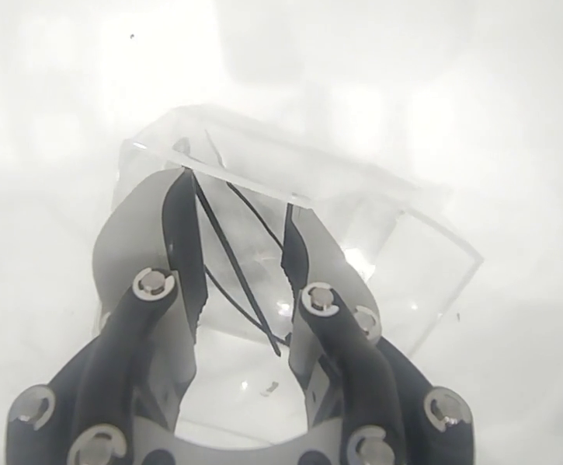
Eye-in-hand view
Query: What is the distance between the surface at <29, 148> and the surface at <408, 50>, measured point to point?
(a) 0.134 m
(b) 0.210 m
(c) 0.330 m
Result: (a)
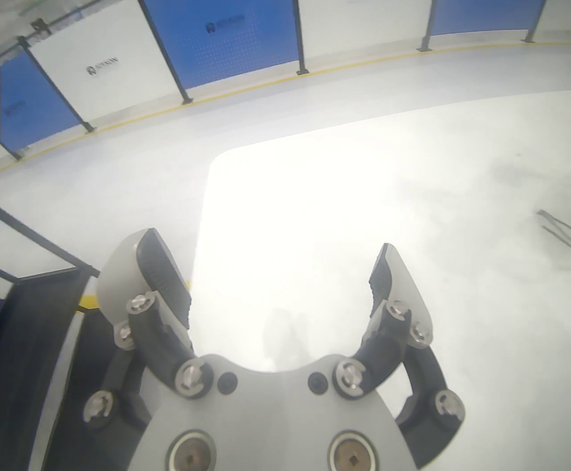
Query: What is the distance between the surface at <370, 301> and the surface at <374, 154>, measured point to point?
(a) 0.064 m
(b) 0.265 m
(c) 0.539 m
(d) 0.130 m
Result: (b)
